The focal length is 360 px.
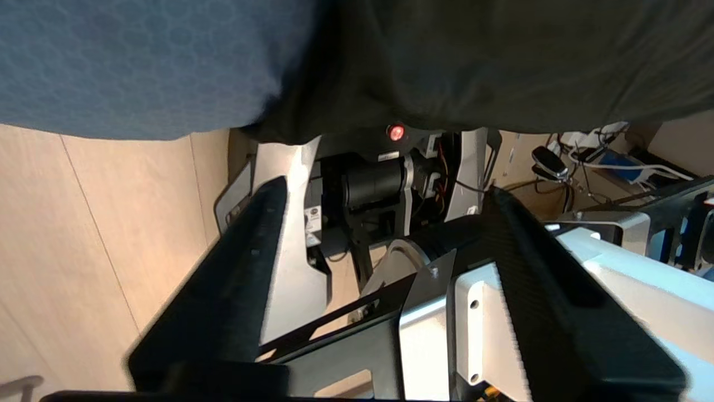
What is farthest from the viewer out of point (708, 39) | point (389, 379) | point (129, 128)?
point (389, 379)

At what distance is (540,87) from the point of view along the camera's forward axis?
0.652ft

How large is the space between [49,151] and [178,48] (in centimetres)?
69.9

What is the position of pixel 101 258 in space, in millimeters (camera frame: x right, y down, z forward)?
(-531, 109, 754)

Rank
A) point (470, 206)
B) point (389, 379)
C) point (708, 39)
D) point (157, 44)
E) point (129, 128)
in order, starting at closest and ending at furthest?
point (157, 44)
point (129, 128)
point (708, 39)
point (389, 379)
point (470, 206)

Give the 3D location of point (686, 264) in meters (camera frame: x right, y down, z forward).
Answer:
(0.444, 0.078, 0.480)

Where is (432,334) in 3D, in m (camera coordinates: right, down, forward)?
(0.067, 0.112, 0.318)

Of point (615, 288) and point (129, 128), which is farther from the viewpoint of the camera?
point (615, 288)

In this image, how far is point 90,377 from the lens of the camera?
34.37 inches

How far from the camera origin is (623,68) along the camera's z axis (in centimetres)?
21.1

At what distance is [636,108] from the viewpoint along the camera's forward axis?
0.864 feet

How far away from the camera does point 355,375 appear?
32.0 cm

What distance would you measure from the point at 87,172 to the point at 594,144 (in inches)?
54.89

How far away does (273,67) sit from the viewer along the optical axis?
13.6 centimetres

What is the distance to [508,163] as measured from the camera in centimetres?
111.8

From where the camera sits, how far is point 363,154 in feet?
1.999

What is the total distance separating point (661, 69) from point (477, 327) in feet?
0.763

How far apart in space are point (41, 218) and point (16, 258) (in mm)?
97

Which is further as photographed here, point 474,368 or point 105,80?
point 474,368

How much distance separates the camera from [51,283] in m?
0.732

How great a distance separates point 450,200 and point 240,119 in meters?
0.593

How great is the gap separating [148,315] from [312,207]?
55.6 cm

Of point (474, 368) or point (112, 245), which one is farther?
point (112, 245)
